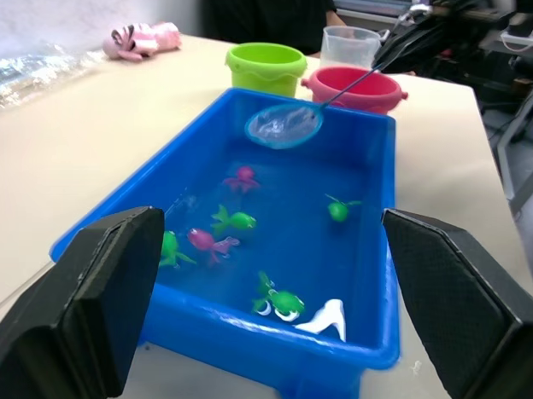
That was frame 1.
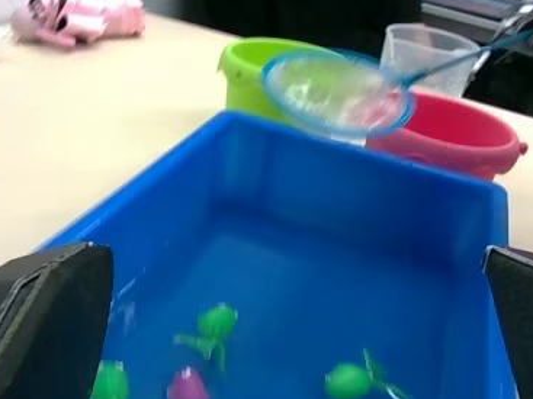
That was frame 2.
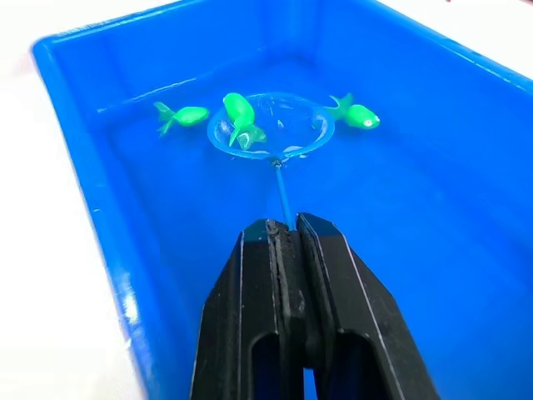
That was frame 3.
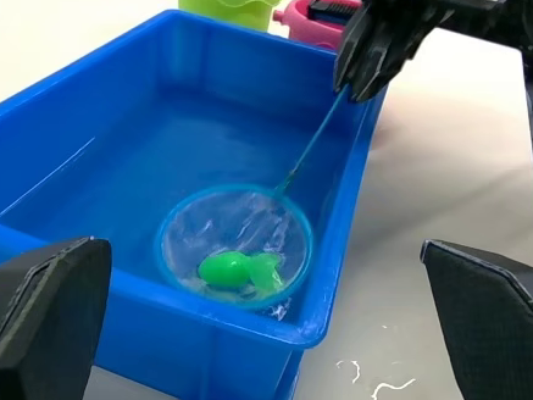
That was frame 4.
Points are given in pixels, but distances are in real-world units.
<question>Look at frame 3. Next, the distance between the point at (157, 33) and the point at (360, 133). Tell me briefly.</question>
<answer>I'd say 15.2 cm.</answer>
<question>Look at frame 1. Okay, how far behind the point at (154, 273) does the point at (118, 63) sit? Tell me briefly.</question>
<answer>It's 56.8 cm deeper.</answer>
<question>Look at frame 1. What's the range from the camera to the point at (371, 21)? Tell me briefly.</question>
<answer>Its depth is about 116.1 cm.</answer>
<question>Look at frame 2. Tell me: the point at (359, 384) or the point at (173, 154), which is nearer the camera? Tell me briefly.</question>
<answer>Looks like the point at (359, 384).</answer>
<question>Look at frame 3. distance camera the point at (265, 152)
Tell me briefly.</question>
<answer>Roughly 17.6 cm.</answer>
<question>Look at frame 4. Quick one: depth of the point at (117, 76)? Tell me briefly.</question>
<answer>32.0 cm from the camera.</answer>
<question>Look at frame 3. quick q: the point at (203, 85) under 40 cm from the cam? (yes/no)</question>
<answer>yes</answer>
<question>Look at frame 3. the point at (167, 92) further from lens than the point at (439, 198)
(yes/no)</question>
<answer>yes</answer>
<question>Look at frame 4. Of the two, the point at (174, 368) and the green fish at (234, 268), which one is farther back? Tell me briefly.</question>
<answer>The green fish at (234, 268) sits farther back.</answer>
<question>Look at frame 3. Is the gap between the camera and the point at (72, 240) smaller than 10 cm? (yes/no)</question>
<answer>no</answer>
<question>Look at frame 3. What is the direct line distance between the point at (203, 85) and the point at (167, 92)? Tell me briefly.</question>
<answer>They're about 2.8 cm apart.</answer>
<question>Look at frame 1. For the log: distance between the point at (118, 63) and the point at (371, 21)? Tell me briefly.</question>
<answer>Looks like 90.1 cm.</answer>
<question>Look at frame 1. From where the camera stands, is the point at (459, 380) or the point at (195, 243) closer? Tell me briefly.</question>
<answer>The point at (459, 380) is nearer.</answer>
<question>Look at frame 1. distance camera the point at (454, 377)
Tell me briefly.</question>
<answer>6.7 cm from the camera.</answer>
